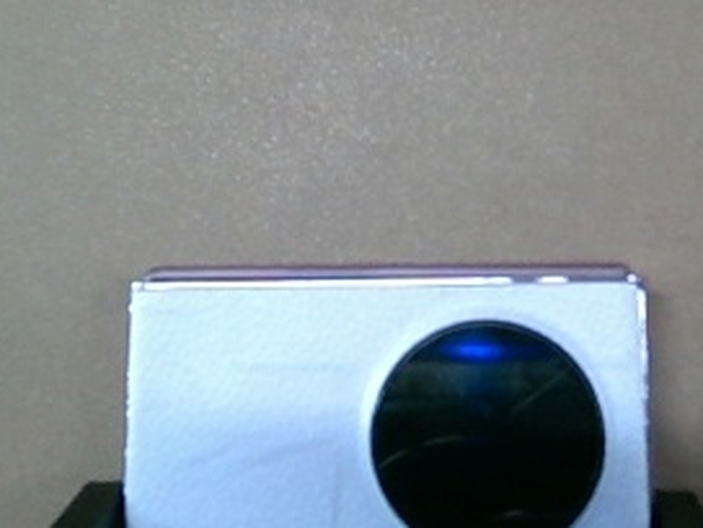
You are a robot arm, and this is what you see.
Prompt: Could you estimate how far the lilac phone at pixel column 381, row 518 is from the camera? Roughly is fine.
Response: 143 millimetres

Prompt: Compute the norm of the vector from the surface at column 621, row 386 to the lilac phone at pixel column 381, row 518. Roughly is fine.
Response: 38 millimetres

Prompt: Give the depth of the surface at column 345, row 226 relative to the camera. Roughly is fine.
Response: 164 millimetres

Prompt: Figure out whether the surface at column 621, row 386 or the surface at column 370, row 47 is nearer the camera.
Response: The surface at column 621, row 386

